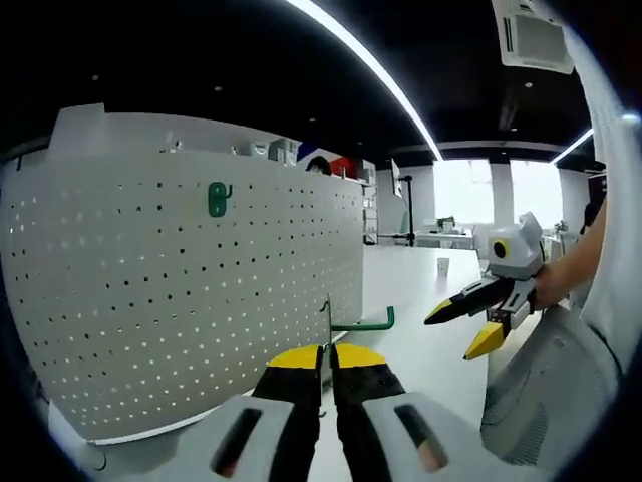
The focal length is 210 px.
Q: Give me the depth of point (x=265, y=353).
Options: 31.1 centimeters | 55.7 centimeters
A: 31.1 centimeters
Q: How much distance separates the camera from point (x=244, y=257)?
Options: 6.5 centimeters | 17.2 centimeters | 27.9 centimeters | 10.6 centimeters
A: 27.9 centimeters
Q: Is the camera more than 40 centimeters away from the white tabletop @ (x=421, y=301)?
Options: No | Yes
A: Yes
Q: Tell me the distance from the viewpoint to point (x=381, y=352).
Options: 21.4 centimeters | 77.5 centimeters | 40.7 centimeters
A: 40.7 centimeters
